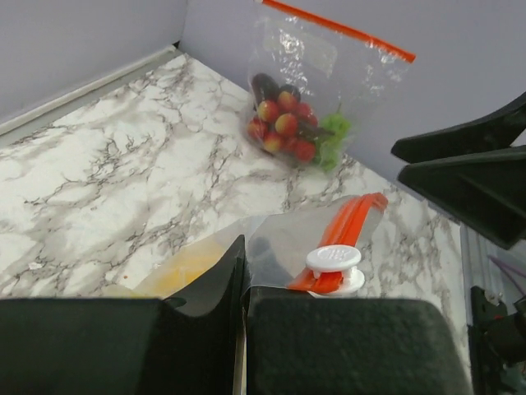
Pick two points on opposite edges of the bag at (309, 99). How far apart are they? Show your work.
Actual size ≈ 23.1 cm
Endpoints: (287, 161), (338, 24)
Size in pixels = √((338 - 287)² + (161 - 24)²) = 146 px
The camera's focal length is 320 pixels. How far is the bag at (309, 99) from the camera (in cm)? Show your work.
Distance from the camera = focal length · actual size / size in pixels = 320 · 23.1 / 146 = 50.6 cm
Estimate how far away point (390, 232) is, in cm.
59.4
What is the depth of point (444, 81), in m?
0.580
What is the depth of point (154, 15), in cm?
59.4
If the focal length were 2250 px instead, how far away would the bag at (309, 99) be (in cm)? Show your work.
Distance from the camera = focal length · actual size / size in pixels = 2250 · 23.1 / 146 = 356.0 cm
